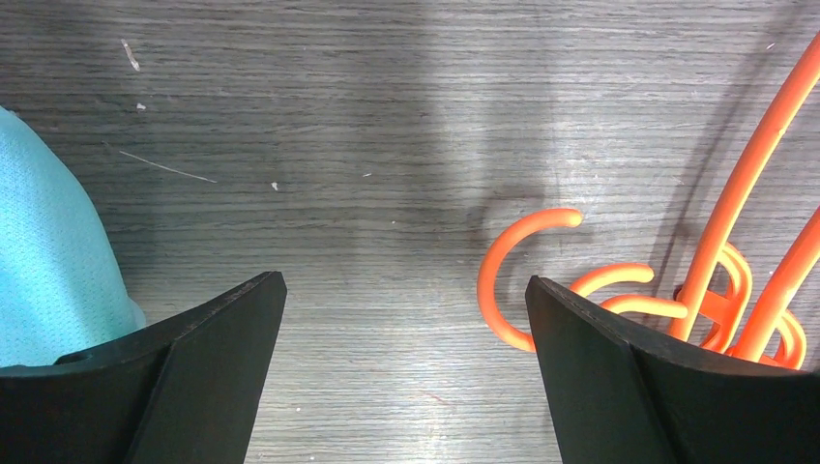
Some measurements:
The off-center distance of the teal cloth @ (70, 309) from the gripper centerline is 8.5 centimetres left.
